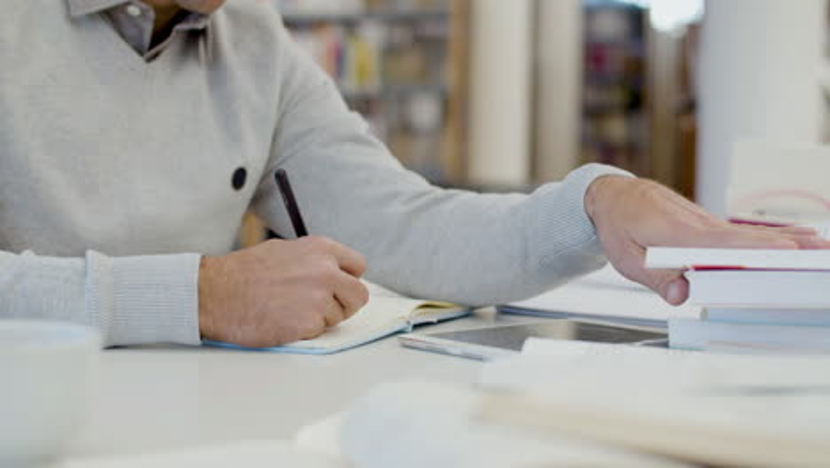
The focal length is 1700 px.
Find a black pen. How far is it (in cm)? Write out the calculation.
Pixel: (291, 202)
Opposite edges: (277, 169), (304, 236)
Size in the image = sqrt((304 - 277)^2 + (236 - 169)^2) = 72 px
Actual size ≈ 5.9 cm
Depth = focal length * actual size / size in the image = 1700 * 5.9 / 72 = 139.3 cm
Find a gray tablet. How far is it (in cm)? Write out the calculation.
Pixel: (529, 330)
Opposite edges: (401, 341), (664, 330)
Size in the image = sqrt((664 - 401)^2 + (341 - 330)^2) = 263 px
Actual size ≈ 17.9 cm
Depth = focal length * actual size / size in the image = 1700 * 17.9 / 263 = 115.7 cm
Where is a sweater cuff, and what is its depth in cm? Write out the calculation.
Pixel: (144, 298)
Opposite edges: (87, 288), (197, 307)
Size in the image = sqrt((197 - 87)^2 + (307 - 288)^2) = 112 px
Actual size ≈ 7.4 cm
Depth = focal length * actual size / size in the image = 1700 * 7.4 / 112 = 112.3 cm
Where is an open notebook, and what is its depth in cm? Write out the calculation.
Pixel: (371, 321)
Opposite edges: (204, 343), (463, 307)
Size in the image = sqrt((463 - 204)^2 + (343 - 307)^2) = 261 px
Actual size ≈ 18.9 cm
Depth = focal length * actual size / size in the image = 1700 * 18.9 / 261 = 123.1 cm
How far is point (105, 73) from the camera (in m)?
1.369
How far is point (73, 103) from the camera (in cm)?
134.7
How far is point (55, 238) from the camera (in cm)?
134.6
